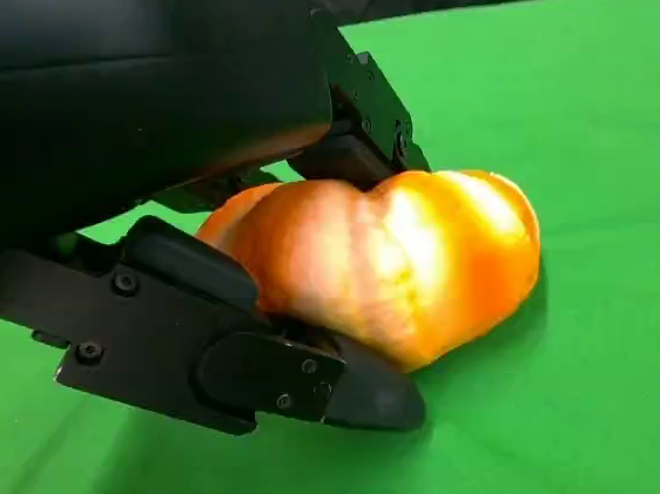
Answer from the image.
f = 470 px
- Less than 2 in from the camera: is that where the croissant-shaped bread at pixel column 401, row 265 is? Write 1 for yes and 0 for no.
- 0
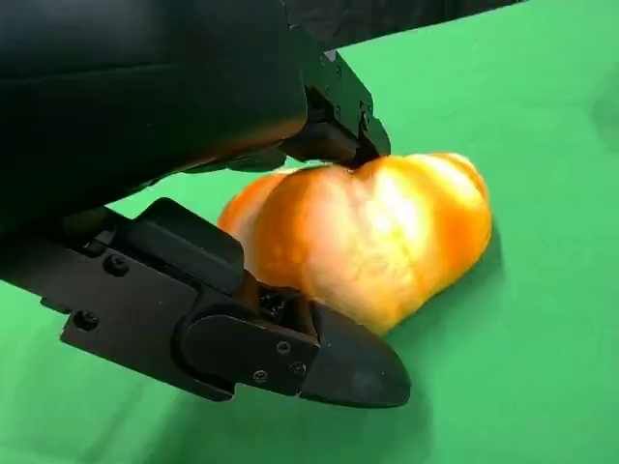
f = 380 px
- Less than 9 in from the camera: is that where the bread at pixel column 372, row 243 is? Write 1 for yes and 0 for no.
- 1
